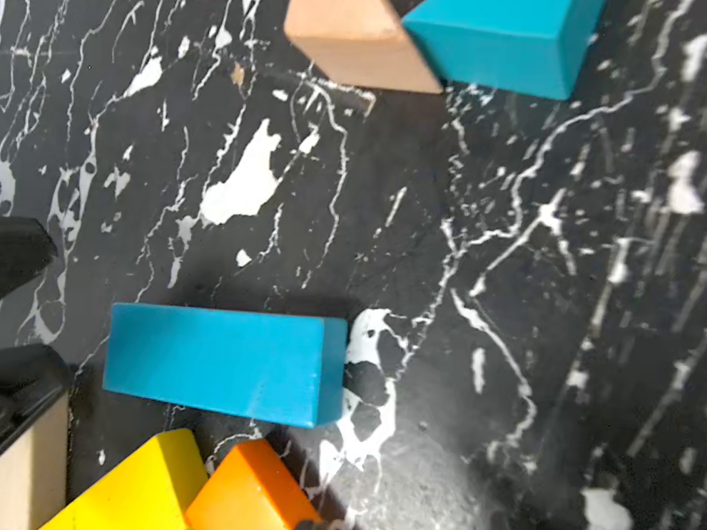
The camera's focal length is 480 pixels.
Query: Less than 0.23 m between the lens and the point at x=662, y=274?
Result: yes
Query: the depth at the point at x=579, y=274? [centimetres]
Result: 11.8 cm
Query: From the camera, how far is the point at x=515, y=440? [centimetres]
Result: 12.1 cm
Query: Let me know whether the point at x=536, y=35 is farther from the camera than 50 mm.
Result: yes
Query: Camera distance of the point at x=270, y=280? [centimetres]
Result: 16.8 cm
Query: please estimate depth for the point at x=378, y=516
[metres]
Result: 0.138 m
